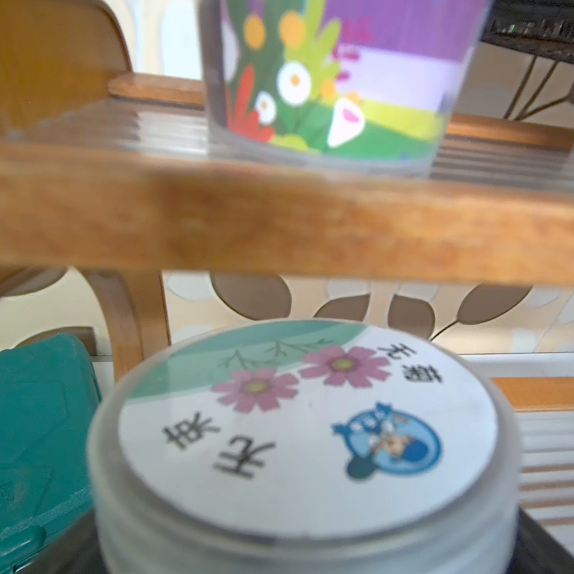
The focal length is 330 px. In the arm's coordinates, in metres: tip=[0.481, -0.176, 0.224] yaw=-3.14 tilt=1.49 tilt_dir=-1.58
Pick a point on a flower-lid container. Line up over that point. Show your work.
Flower-lid container: pixel (306, 454)
Going straight down, the gripper lands at: (307, 488)
Error right in the picture ≈ -0.005 m
Error up in the picture ≈ -0.018 m (measured parallel to the ground, though from here the point appears above the landing spot)
Picture right, in the arm's axes = (cos(yaw), sin(yaw)) = (cos(-3.14), sin(-3.14)) = (-1.000, -0.002)
Picture up, in the arm's axes = (-sin(yaw), cos(yaw)) = (0.002, -1.000)
Move = error right × picture right + error up × picture up = -0.005 × (-1.000, -0.002) + (-0.018) × (0.002, -1.000) = (0.005, 0.018) m
Goal = tip + move = (0.481, -0.176) + (0.005, 0.018) = (0.486, -0.158) m
Distance to move = √(0.005² + 0.018²) = 0.019 m
Already lined up (within 0.02 m)? 0.019 < 0.02, so yes
